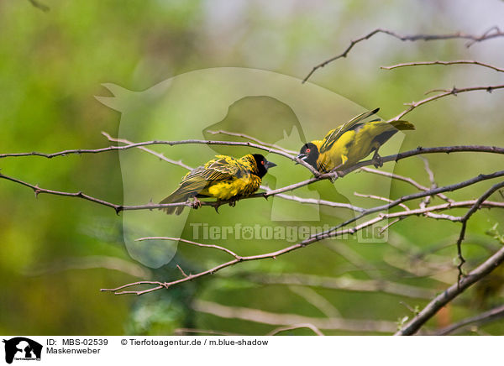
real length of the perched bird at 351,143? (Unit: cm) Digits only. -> 13
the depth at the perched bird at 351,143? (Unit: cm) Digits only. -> 82
